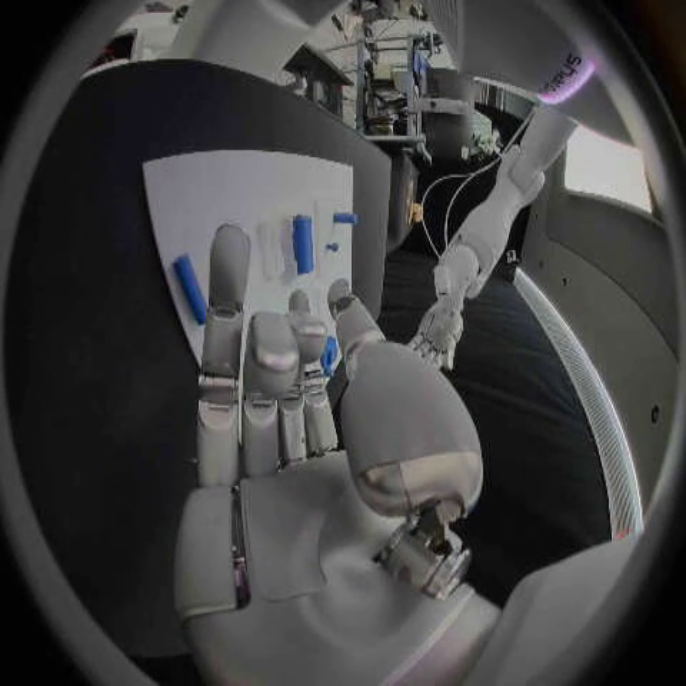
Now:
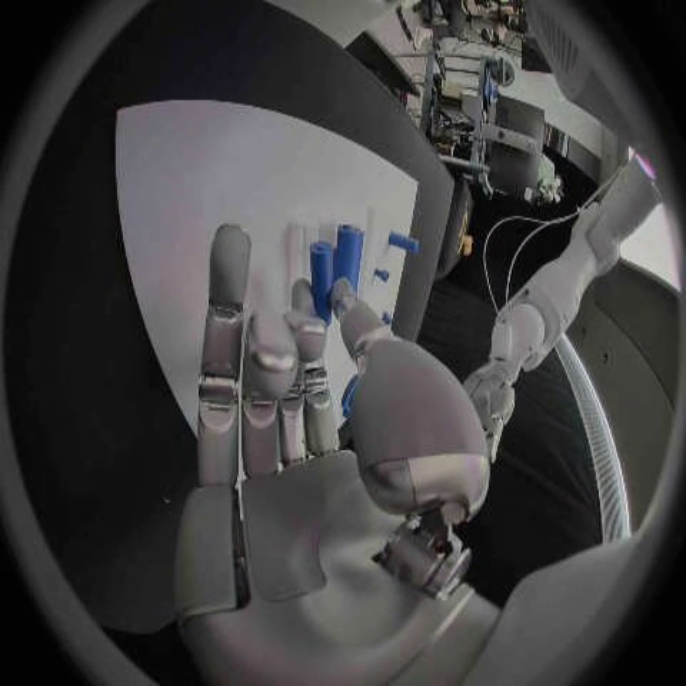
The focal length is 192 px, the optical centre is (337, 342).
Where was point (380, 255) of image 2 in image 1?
[329, 232]
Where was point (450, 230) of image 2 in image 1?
[396, 201]
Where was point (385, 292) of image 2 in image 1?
[338, 261]
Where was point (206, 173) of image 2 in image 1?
[205, 196]
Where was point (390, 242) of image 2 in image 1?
[335, 220]
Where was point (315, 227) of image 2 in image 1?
[276, 222]
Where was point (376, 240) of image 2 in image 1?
[323, 222]
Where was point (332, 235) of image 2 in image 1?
[289, 224]
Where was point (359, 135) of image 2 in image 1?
[299, 146]
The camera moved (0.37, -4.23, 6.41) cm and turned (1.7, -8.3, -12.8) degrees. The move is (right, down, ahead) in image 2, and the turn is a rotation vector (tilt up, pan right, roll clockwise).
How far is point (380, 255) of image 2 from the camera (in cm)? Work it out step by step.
In image 1: (329, 232)
Lens distortion: too large to triangulate
Estimated depth ≈ 26.0 cm
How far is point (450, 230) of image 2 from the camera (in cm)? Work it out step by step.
In image 1: (396, 201)
Lens distortion: too large to triangulate
Estimated depth ≈ 121.1 cm
